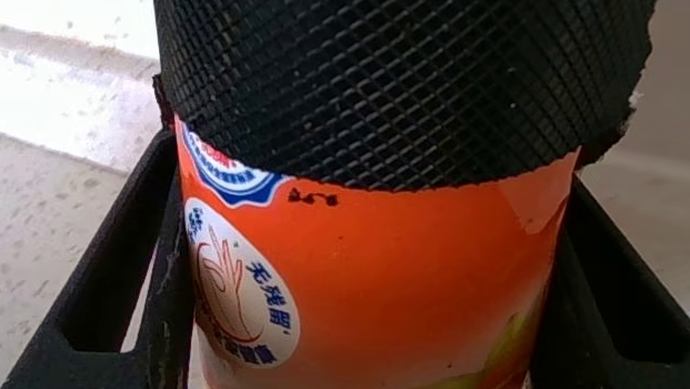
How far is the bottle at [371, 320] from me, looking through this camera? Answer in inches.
Approximately 3.4 inches.
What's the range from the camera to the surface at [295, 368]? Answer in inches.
Looks like 3.7 inches.
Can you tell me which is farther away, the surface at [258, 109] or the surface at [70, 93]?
The surface at [70, 93] is further away.
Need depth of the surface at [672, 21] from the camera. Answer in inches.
Approximately 5.9 inches.
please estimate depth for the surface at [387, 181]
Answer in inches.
Roughly 3.0 inches from the viewpoint.
